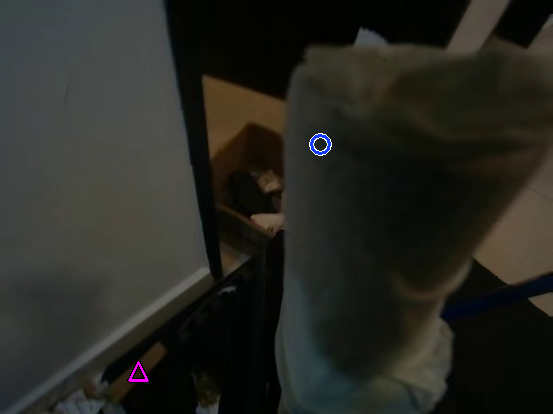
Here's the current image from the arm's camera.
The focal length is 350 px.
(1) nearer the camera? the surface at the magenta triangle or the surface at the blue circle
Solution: the surface at the blue circle
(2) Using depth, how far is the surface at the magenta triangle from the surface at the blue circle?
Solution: about 0.836 m
